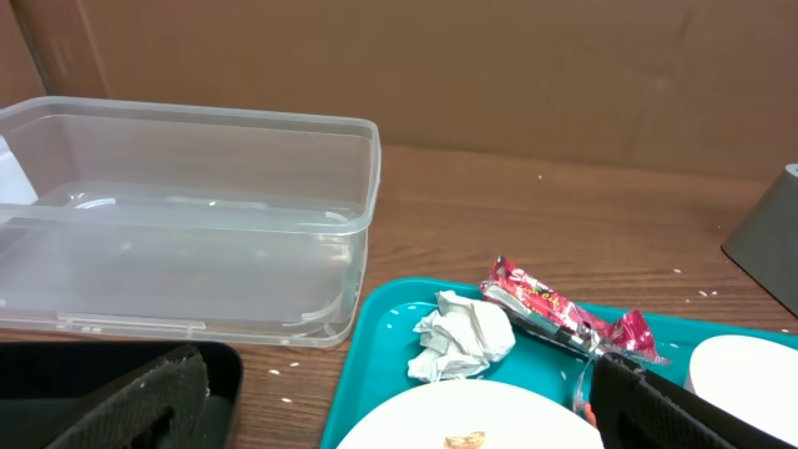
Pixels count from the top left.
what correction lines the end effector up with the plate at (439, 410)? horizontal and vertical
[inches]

right: 1.0 inches / down: 5.4 inches

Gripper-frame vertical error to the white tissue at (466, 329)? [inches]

down: 4.5 inches

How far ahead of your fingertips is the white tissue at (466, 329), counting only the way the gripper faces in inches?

approximately 5.8 inches

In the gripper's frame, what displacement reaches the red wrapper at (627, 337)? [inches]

right: 6.0 inches / down: 4.5 inches / forward: 5.5 inches

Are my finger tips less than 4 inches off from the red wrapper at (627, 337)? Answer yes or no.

no

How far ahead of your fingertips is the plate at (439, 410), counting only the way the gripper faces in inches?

approximately 3.9 inches

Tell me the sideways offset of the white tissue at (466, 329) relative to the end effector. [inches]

right: 1.8 inches

